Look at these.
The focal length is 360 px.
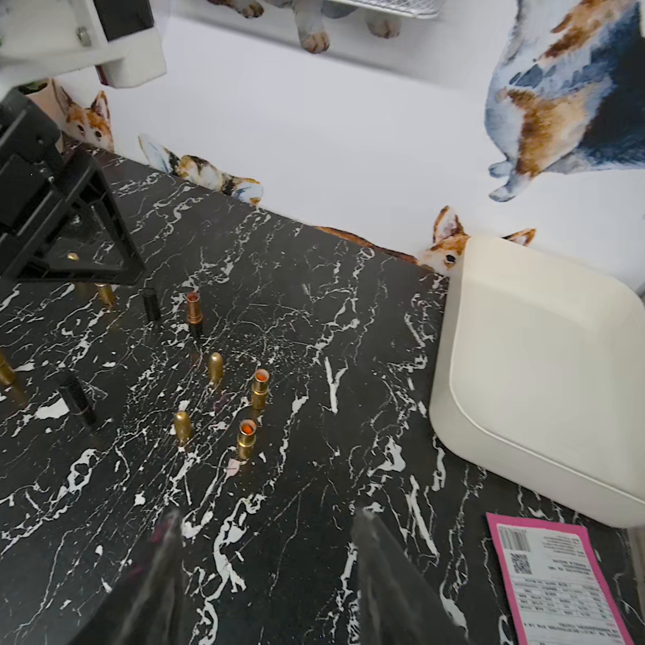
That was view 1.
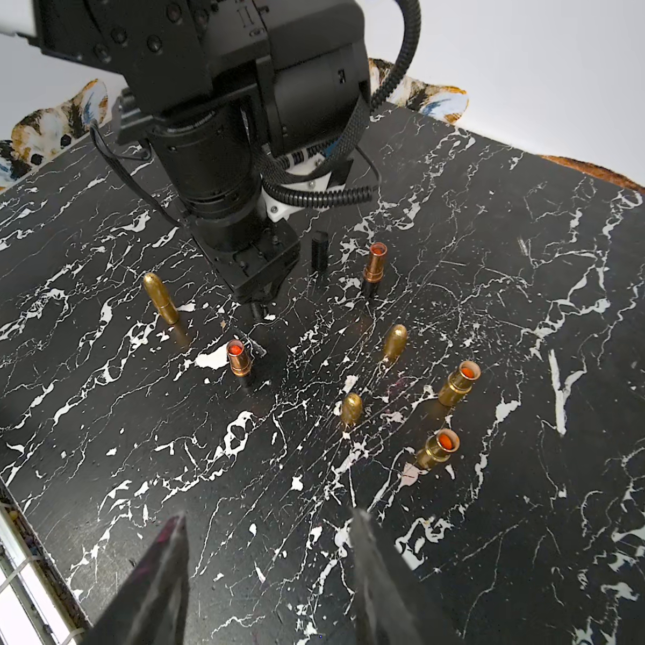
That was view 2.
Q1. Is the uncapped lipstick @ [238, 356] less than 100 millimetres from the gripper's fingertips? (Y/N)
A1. N

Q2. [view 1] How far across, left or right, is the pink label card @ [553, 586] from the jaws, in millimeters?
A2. Right: 275 millimetres

